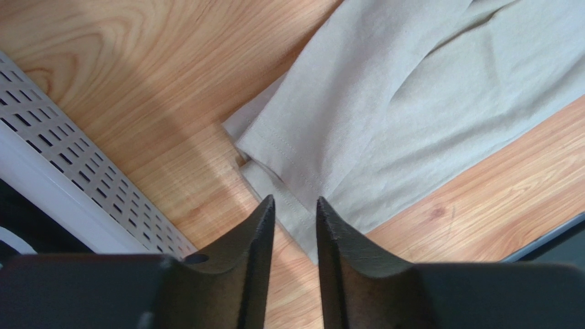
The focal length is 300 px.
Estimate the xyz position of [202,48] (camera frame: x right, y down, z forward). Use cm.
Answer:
(-5.9, -7.4, 18.4)

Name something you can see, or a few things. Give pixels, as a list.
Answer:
- t-shirt (385, 123)

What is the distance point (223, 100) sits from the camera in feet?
0.653

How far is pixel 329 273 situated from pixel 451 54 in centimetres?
20.7

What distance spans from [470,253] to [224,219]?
0.265 meters

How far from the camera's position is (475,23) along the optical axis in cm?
21.8

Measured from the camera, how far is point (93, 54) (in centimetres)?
17.2

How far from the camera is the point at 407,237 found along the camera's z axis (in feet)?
0.945

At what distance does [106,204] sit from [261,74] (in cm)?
12.0

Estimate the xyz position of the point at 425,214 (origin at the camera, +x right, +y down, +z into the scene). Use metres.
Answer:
(0.123, 0.044, 0.281)

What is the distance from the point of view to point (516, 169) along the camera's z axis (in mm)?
285

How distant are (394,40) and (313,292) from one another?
23.0 cm

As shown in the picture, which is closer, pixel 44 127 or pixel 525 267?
pixel 525 267

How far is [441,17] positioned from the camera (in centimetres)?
20.0

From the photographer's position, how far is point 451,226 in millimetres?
295

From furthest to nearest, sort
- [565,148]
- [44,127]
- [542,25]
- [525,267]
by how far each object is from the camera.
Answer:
1. [565,148]
2. [542,25]
3. [44,127]
4. [525,267]

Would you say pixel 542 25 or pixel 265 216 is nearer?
pixel 265 216

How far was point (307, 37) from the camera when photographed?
0.642 ft
